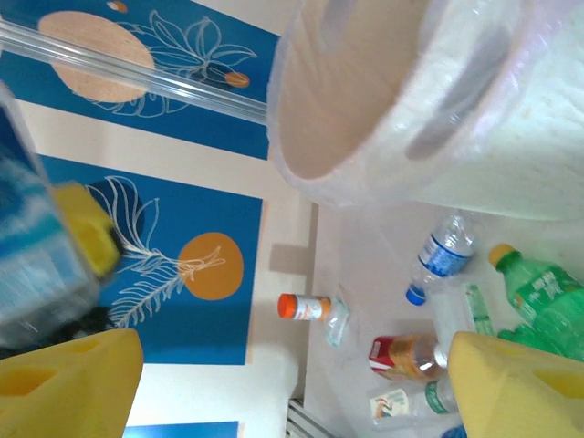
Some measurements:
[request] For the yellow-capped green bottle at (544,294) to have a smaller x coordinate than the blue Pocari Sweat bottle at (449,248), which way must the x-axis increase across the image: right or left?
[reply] Left.
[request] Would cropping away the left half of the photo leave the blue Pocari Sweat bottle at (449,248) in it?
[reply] Yes.
